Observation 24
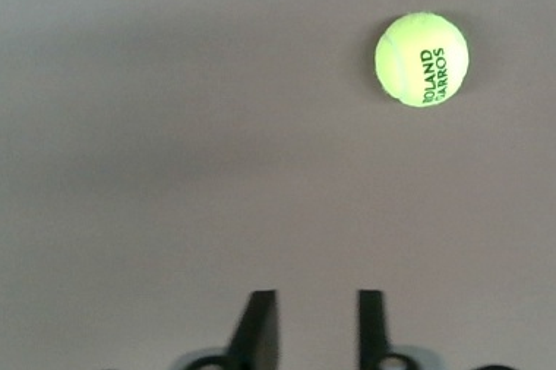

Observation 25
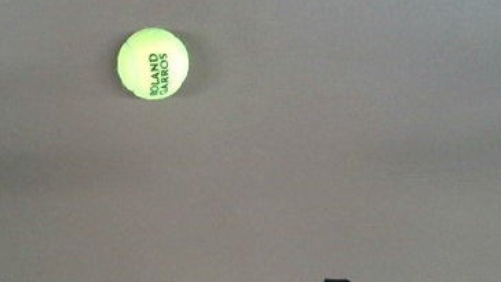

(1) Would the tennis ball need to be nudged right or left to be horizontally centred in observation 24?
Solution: Left
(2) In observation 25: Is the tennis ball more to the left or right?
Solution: Left
